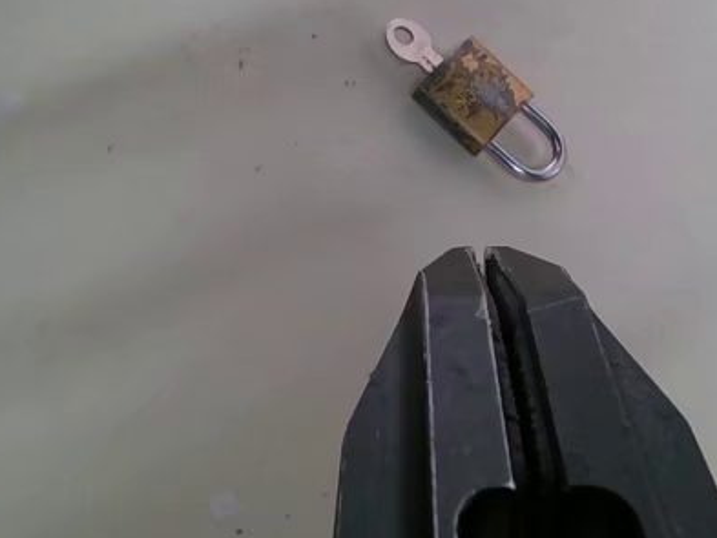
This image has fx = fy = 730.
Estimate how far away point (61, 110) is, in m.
0.150
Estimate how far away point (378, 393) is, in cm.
6.7
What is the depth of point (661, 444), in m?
0.063
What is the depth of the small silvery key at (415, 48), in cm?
18.2
